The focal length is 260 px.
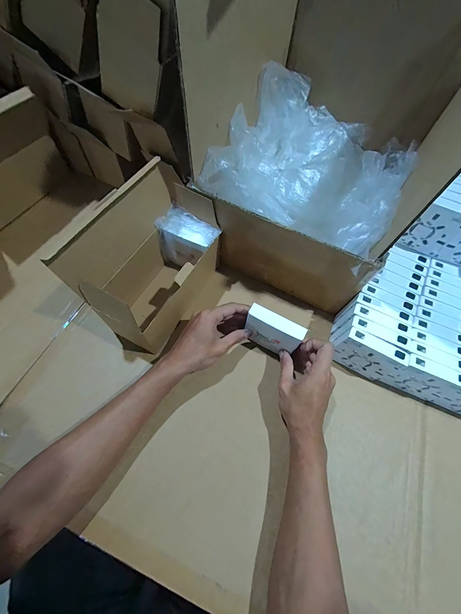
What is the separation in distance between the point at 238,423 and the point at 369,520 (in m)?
0.212

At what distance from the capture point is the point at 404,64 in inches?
15.62

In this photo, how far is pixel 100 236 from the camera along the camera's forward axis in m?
0.330

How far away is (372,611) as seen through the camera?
11.94 inches

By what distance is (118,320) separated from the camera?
1.122 feet

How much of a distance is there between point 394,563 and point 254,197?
520 mm

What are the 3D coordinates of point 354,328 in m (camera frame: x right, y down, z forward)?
(0.180, 0.031, 0.374)

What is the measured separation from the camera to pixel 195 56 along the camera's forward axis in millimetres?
269

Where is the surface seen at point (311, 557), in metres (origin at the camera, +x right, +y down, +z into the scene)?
(0.086, 0.265, 0.272)

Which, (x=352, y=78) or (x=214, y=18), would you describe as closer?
(x=214, y=18)

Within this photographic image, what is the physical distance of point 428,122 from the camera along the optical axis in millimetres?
424

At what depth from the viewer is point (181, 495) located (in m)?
0.346

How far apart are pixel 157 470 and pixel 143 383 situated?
0.412 ft

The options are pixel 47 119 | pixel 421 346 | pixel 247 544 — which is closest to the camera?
pixel 247 544

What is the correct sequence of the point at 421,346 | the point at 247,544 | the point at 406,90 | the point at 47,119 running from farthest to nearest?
the point at 47,119 > the point at 406,90 > the point at 421,346 > the point at 247,544

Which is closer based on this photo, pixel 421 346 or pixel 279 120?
pixel 421 346

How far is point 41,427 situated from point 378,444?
49.0 cm

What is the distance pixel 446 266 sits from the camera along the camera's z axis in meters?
0.436

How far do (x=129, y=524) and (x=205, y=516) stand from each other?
94 millimetres

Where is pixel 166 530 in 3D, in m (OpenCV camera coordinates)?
(-0.081, 0.283, 0.326)

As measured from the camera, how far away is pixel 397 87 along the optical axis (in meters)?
0.417

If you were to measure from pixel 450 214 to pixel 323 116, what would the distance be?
0.279 metres

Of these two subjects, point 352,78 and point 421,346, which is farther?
point 352,78
